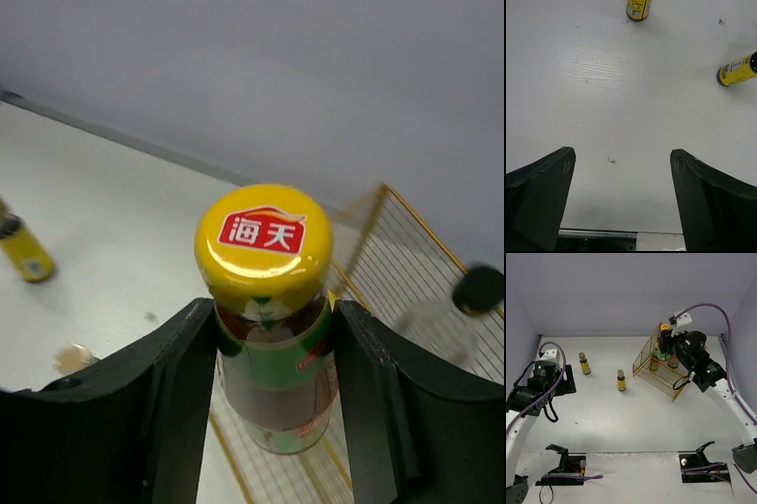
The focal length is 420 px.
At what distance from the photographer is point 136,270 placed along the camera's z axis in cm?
58.6

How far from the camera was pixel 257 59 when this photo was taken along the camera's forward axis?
53.1 cm

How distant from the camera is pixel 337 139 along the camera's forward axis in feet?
1.871

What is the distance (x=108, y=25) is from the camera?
1.949ft

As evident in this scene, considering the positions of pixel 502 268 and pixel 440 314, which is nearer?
pixel 440 314

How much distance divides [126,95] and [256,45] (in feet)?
0.896

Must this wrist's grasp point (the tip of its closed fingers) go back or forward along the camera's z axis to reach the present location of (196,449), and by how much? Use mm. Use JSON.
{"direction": "back", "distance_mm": 35}

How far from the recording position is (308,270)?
92mm

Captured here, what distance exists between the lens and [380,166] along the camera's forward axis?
1.879 ft

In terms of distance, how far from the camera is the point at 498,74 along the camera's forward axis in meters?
0.418

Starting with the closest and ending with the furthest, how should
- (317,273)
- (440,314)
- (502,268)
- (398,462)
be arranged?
(398,462) → (317,273) → (440,314) → (502,268)

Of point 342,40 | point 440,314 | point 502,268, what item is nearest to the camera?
point 440,314

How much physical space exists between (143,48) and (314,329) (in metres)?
0.598

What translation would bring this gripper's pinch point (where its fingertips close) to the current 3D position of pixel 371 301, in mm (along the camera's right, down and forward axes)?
(158, 47, 414)

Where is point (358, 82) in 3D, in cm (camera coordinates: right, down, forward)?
(13.0, -20.6, 49.4)

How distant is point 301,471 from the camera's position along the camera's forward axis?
446 mm

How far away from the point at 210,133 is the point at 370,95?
27.3cm

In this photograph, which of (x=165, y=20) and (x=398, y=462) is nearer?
(x=398, y=462)

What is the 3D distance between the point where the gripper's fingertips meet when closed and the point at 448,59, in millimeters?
413

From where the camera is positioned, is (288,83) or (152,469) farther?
(288,83)

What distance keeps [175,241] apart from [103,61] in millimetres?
308

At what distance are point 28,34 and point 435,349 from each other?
2.469 feet

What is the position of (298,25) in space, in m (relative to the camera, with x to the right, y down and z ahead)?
(0.054, -0.263, 0.474)

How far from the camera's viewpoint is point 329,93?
524mm

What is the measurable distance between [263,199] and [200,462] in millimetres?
76

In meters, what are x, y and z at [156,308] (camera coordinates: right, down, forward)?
(-0.125, 0.074, 0.553)

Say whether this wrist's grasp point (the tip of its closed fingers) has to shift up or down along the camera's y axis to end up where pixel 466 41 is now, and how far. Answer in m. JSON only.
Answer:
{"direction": "up", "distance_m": 0.236}
